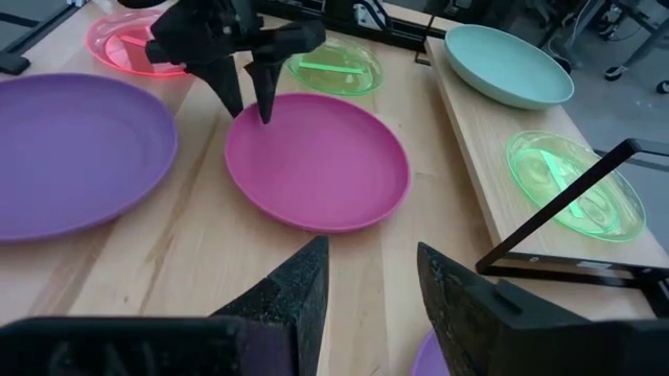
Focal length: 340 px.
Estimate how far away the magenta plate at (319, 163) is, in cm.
34.4
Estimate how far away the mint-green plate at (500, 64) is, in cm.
46.6
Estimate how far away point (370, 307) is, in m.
0.284
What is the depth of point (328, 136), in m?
0.396
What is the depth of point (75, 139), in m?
0.315
